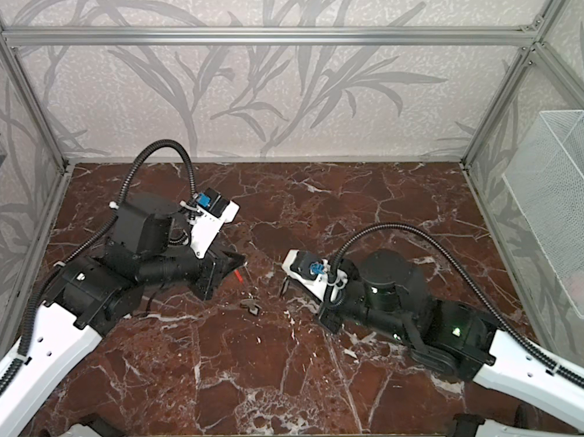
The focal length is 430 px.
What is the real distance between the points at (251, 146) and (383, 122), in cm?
37.6
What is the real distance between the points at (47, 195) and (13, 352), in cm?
87.4
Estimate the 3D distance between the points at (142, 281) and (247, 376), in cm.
44.9
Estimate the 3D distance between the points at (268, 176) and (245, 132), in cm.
14.1
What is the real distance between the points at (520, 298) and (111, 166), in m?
1.112
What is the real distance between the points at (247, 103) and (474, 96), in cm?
60.2
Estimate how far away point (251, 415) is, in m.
0.809
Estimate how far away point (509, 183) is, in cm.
92.4
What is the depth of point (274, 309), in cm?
94.6
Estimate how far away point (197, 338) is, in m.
0.905
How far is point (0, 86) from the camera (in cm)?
100.6
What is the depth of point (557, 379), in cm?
45.2
